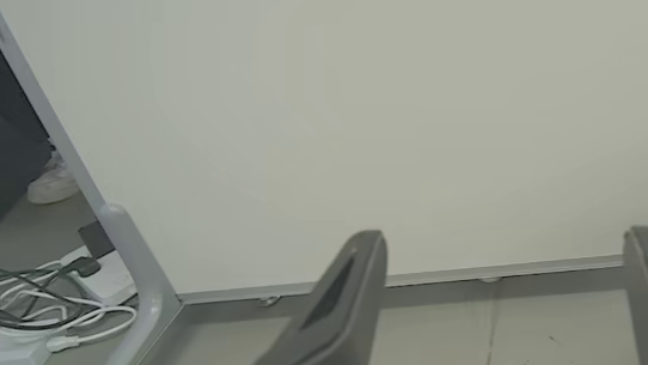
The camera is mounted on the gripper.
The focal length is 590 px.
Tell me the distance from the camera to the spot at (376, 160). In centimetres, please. 76.2 cm.
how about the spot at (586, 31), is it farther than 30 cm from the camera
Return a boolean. True
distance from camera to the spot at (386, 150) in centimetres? 75.0 cm.
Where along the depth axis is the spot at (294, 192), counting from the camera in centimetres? 82.4 cm.
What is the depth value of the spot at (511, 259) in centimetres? 78.6 cm.
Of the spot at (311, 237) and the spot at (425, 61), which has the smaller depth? The spot at (425, 61).
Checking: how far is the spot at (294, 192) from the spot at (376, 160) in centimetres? 12.5 cm.
